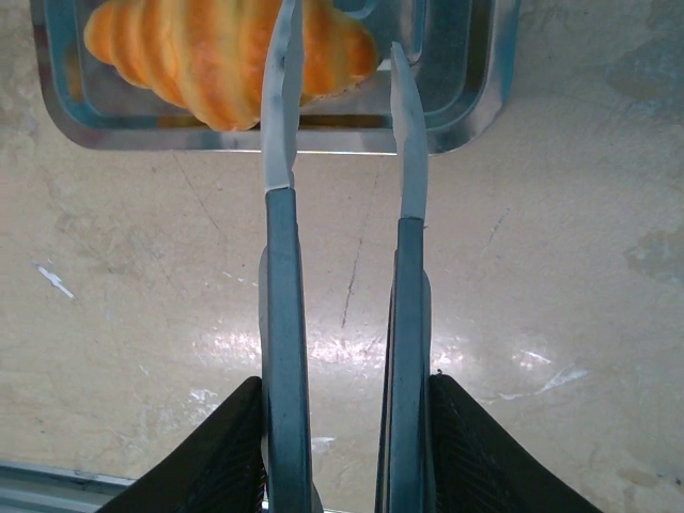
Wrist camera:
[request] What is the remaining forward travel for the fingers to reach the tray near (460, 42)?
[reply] Roughly 152 mm ahead of the tips.
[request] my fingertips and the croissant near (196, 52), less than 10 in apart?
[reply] yes
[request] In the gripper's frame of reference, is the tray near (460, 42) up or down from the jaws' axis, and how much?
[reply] The TCP, moving up or down in the gripper's frame to center on the tray near (460, 42), needs to go 71 mm up.
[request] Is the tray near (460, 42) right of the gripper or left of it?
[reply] I'd say right.
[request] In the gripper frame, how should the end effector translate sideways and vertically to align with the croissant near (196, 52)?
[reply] The gripper should go 66 mm left and 67 mm up.
